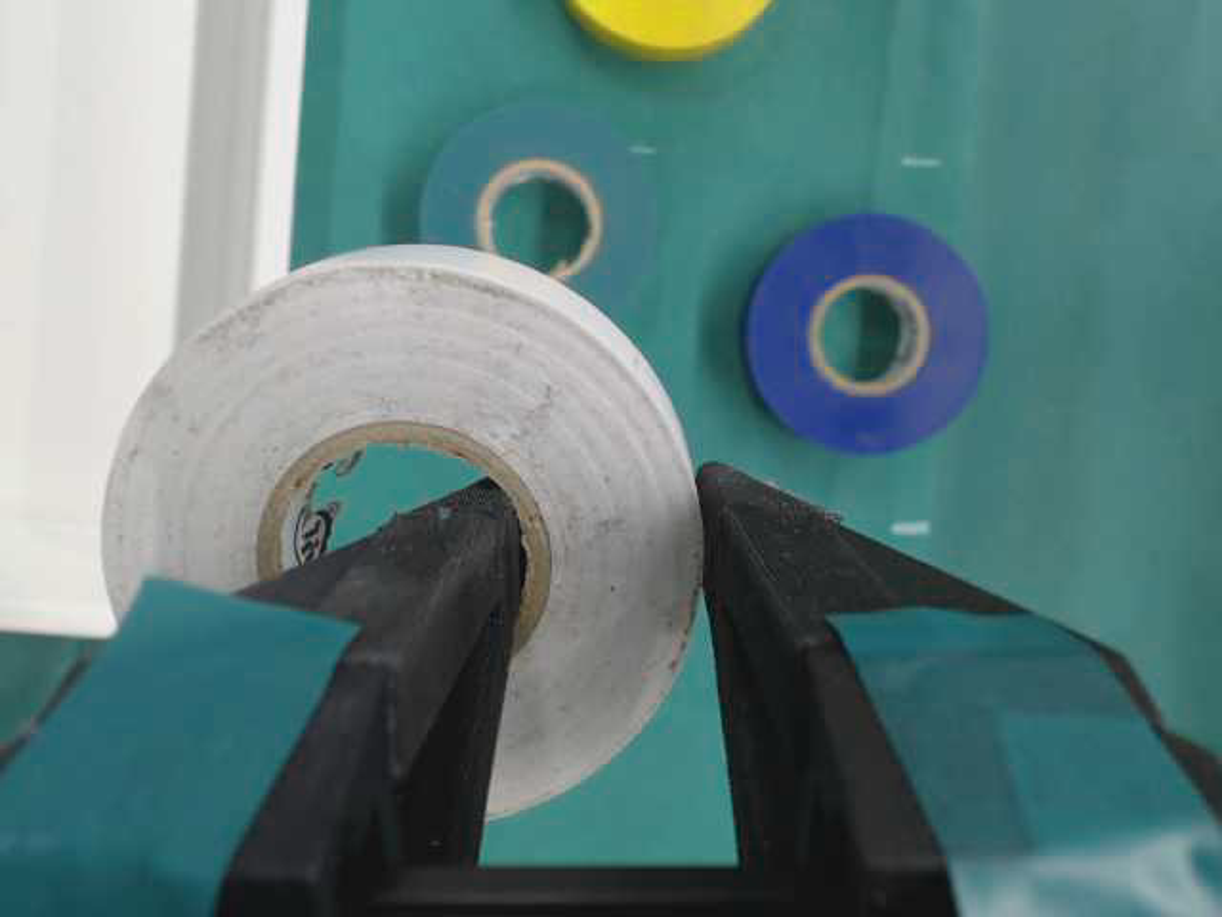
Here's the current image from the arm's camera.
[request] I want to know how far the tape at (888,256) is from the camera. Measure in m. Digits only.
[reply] 0.378
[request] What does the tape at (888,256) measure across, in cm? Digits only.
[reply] 7.5
